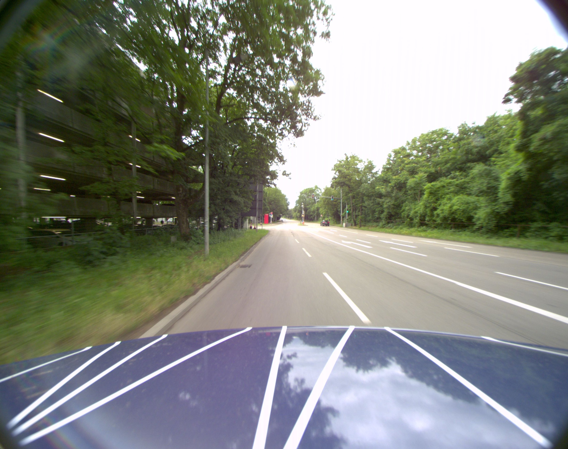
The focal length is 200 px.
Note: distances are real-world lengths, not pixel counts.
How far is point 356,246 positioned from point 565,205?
12576mm

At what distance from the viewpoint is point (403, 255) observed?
28.8 ft

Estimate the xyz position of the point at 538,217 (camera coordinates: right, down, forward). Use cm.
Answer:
(1505, -56, 1183)

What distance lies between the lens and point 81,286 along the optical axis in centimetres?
460

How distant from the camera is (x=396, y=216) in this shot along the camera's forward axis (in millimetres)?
28930

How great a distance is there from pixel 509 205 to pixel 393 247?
8.45 m

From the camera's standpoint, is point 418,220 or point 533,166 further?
point 418,220

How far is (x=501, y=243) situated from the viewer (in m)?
12.3

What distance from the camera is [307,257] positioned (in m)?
8.73

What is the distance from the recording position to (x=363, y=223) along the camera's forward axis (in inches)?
1519

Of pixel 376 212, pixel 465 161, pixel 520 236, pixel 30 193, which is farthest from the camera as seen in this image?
pixel 376 212

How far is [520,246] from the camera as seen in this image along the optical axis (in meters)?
11.0

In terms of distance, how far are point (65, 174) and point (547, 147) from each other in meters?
26.6

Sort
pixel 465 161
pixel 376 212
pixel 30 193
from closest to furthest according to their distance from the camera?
pixel 30 193 < pixel 465 161 < pixel 376 212

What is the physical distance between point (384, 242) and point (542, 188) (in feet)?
28.4

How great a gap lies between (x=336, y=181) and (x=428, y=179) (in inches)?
670

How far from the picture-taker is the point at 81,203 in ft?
44.9

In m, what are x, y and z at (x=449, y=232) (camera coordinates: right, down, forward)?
(14.17, 0.49, 17.18)

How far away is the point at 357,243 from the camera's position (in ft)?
45.9

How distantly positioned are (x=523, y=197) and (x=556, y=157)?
11.3 ft

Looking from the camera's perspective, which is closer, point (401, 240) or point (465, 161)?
point (401, 240)

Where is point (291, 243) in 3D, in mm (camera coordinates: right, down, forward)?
(429, 1148, 14072)

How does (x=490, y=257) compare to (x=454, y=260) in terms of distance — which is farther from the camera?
(x=490, y=257)
